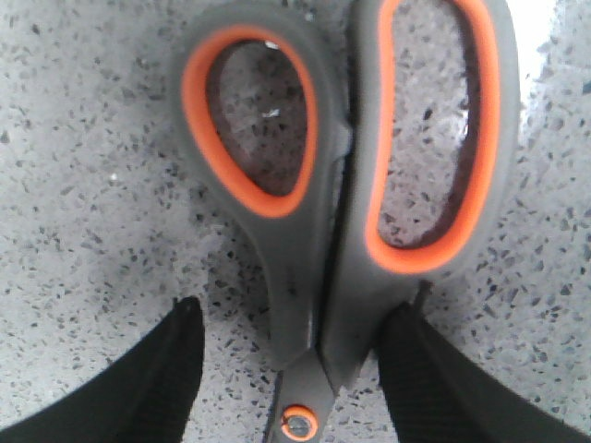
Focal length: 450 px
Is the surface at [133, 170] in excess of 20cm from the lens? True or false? False.
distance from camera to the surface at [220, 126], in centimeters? 11.6cm.
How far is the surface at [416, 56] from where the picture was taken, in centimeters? 10.4cm.
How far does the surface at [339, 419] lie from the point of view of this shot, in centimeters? 13.8cm.
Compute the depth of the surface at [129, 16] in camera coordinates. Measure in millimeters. 112mm.
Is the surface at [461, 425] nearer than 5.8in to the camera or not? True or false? True.
